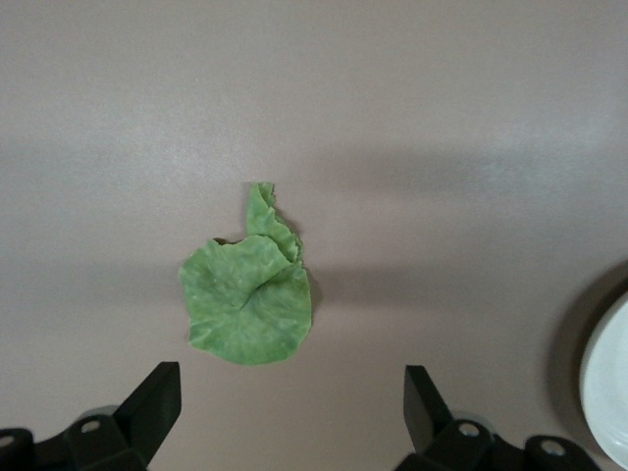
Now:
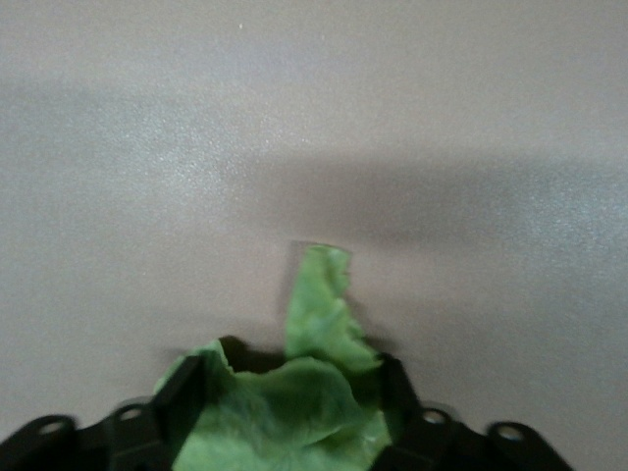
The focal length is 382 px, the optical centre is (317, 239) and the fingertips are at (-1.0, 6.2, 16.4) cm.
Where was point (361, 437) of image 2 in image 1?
[291, 277]
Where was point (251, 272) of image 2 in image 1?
[223, 202]
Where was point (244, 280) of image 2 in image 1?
[219, 206]
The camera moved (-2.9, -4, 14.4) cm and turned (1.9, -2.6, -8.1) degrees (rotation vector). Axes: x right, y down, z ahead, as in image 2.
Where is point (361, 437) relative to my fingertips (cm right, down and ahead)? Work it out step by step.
Match in image 1: (291, 277)
Lens distortion: small
Corrected for the turn = (291, 277) rotated by (-1.9, 2.6, 8.1) degrees = (302, 287)
Parallax in y = 287 − 437 = -150 px
Pixels from centre = 287 − 239 = 48 px
Depth = (focal length × move down − pixels from centre × move ahead) / parallax = (382 × (-4) − 48 × 14.4) / (-150) = (-1528 − 691.2) / (-150) = -2219.2 / (-150) = 14.8 cm
Right of the camera = (x − centre x) × depth / focal length = (361 − 317) × 14.8 / 382 = 1.7 cm
Down from the camera = (y − centre y) × depth / focal length = (437 − 239) × 14.8 / 382 = 7.7 cm
Offset = (right, down, depth) − fingertips = (1.7, 7.7, 14.8) − (-1.0, 6.2, 16.4) = (2.7, 1.5, -1.6) cm
Between the fingers? maybe
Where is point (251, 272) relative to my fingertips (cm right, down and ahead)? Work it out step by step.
Match in image 1: (223, 202)
Lens distortion: small
Corrected for the turn = (223, 202) rotated by (-1.9, 2.6, 8.1) degrees = (247, 204)
Parallax in y = 204 − 272 = -68 px
Pixels from centre = 204 − 239 = -35 px
Depth = (focal length × move down − pixels from centre × move ahead) / parallax = (382 × (-4) − (-35) × 14.4) / (-68) = (-1528 − (-504)) / (-68) = -1024 / (-68) = 15.1 cm
Right of the camera = (x − centre x) × depth / focal length = (251 − 317) × 15.1 / 382 = -2.6 cm
Down from the camera = (y − centre y) × depth / focal length = (272 − 239) × 15.1 / 382 = 1.3 cm
Offset = (right, down, depth) − fingertips = (-2.6, 1.3, 15.1) − (-1.0, 6.2, 16.4) = (-1.6, -4.9, -1.3) cm
Between the fingers? no
